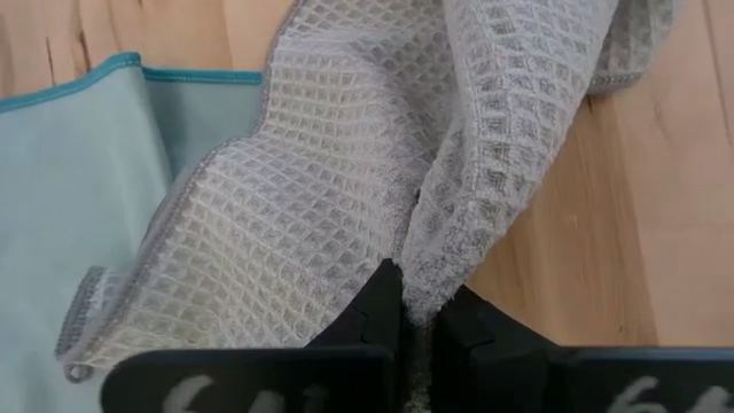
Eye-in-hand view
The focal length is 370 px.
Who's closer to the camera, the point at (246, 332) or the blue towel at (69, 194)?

The point at (246, 332)

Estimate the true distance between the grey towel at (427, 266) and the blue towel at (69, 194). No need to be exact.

8 inches

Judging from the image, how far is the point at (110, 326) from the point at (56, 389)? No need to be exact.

3 inches

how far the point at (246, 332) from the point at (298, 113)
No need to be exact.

4 inches

